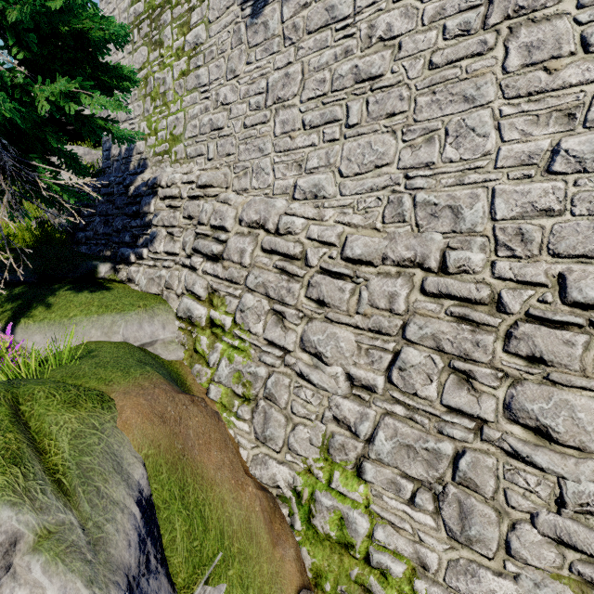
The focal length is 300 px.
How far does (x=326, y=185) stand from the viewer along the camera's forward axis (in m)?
4.89

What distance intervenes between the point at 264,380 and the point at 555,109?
5022 millimetres

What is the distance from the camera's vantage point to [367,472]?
3.91 metres

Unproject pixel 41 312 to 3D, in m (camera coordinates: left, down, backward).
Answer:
(4.89, 0.29, -5.68)

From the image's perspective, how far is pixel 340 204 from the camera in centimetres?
475

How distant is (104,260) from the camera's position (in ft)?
25.3

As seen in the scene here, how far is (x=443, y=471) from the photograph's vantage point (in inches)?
139

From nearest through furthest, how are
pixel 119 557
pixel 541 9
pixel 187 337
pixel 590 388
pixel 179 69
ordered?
pixel 119 557 < pixel 590 388 < pixel 541 9 < pixel 187 337 < pixel 179 69

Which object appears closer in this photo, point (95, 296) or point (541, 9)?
point (541, 9)

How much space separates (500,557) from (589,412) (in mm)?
1817

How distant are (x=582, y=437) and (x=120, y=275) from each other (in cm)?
909

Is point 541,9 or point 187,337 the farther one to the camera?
point 187,337

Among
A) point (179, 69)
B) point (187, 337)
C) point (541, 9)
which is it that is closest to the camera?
point (541, 9)

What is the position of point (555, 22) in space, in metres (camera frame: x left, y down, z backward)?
(-2.71, -2.87, -3.11)

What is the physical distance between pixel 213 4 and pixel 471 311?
26.0 ft

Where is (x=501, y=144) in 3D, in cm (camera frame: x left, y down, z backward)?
(-237, -177, -345)

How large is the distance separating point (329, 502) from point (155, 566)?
7.34 feet

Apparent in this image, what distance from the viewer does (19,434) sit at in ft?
7.97

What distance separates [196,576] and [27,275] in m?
7.33

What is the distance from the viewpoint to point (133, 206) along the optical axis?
7.82 m

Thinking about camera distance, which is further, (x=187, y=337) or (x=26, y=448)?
(x=187, y=337)

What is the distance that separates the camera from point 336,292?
4.34 m

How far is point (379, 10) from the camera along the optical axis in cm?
420
